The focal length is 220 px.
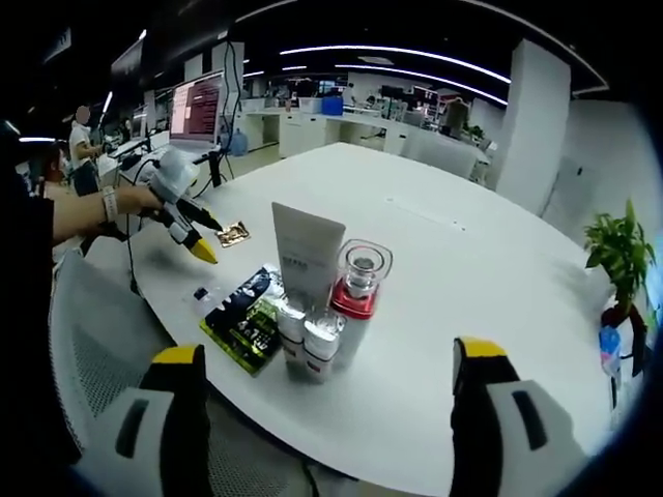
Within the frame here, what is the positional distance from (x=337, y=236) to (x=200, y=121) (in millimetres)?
636

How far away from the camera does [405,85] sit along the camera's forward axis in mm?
4128

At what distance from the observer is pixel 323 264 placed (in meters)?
0.163

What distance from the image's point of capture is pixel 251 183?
0.626 metres

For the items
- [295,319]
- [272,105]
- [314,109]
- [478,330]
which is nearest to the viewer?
[295,319]

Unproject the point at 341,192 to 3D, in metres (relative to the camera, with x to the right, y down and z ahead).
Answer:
(0.033, -0.157, 0.605)

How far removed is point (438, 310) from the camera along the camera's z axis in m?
0.310

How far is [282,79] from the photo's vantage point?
14.522ft

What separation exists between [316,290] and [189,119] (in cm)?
71.5

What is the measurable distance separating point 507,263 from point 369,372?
0.451 metres

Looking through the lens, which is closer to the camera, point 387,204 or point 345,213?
point 345,213

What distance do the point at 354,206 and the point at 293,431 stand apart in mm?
493

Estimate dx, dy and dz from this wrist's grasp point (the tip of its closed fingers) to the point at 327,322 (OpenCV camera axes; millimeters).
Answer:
(-13, 3, 33)

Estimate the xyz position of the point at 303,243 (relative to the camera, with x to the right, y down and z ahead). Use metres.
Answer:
(-0.020, -0.003, 0.162)

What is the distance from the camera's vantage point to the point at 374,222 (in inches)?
19.47

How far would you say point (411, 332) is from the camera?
0.277 meters

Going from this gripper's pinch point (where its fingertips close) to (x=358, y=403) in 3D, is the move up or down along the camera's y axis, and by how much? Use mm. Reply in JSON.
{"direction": "down", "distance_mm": 123}

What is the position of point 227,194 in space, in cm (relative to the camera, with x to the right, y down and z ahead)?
(-29.4, -15.3, 56.5)

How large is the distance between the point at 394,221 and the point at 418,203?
153 mm

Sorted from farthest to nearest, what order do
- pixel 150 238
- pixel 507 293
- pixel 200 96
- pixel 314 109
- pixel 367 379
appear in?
pixel 314 109, pixel 200 96, pixel 150 238, pixel 507 293, pixel 367 379

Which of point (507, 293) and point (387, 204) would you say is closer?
point (507, 293)

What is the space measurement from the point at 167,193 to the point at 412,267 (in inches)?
17.44

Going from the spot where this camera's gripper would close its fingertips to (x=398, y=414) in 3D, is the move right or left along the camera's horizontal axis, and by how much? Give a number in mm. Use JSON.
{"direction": "right", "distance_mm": 68}

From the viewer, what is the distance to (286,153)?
9.569 ft

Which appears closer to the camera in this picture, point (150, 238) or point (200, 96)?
point (150, 238)

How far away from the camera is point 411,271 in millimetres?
376

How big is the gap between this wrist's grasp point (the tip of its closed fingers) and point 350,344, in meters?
0.077
